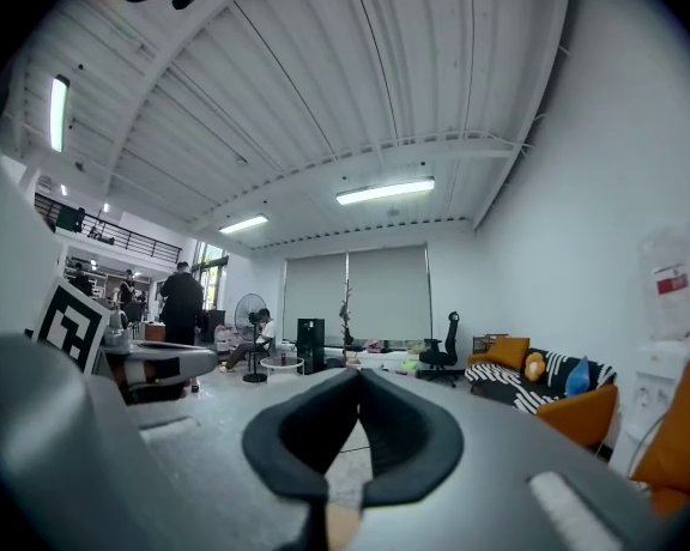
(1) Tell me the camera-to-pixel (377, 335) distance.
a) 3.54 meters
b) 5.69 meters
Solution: a
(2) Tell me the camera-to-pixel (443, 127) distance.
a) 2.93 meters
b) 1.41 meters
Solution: b
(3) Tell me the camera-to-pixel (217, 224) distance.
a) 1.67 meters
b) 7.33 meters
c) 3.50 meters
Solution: c
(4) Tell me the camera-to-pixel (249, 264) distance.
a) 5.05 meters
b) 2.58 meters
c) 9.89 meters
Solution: a
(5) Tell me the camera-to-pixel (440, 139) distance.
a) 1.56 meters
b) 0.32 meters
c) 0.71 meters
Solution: a
